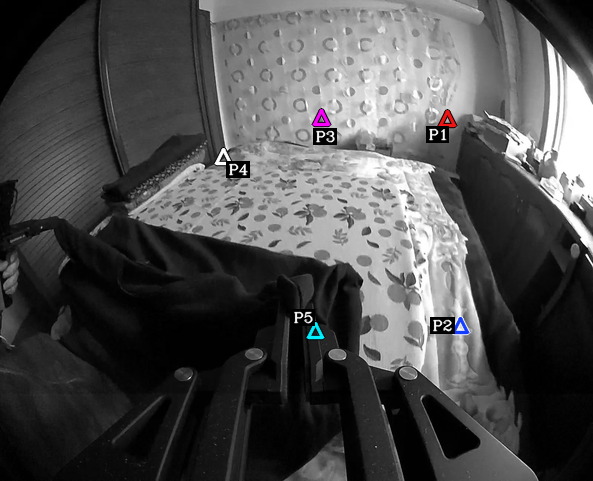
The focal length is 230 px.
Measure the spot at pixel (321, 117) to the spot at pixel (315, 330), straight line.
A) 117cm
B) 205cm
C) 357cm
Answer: B
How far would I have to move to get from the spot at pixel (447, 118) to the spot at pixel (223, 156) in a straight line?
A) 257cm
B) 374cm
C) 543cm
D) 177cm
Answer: D
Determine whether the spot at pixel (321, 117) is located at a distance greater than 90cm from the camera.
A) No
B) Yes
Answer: B
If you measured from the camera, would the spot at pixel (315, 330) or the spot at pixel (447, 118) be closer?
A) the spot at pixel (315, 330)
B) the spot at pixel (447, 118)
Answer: A
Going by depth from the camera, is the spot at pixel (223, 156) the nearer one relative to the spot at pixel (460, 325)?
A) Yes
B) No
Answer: B
